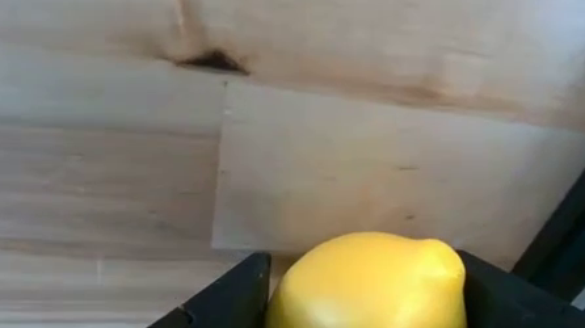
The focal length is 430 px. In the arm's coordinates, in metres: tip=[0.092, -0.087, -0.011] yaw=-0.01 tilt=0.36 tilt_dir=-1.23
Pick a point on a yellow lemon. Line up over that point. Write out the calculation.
Yellow lemon: pixel (366, 326)
Going straight down, the gripper lands at: (364, 266)
Error right in the image ≈ -0.006 m
Error up in the image ≈ 0.016 m, after correcting for the viewing angle (in raw pixels, the point is below the landing spot)
Image right, in the arm's axes = (cos(yaw), sin(yaw)) = (cos(-0.01), sin(-0.01)) = (1.000, -0.010)
Image up, in the arm's axes = (-sin(yaw), cos(yaw)) = (0.010, 1.000)
Move = error right × image right + error up × image up = -0.006 × (1.000, -0.010) + 0.016 × (0.010, 1.000) = (-0.006, 0.016) m
Goal = tip + move = (0.092, -0.087) + (-0.006, 0.016) = (0.086, -0.071) m
Length of the move = √((-0.006)² + 0.016²) = 0.017 m
Already lined up (within 0.02 m)? 0.017 < 0.02, so yes
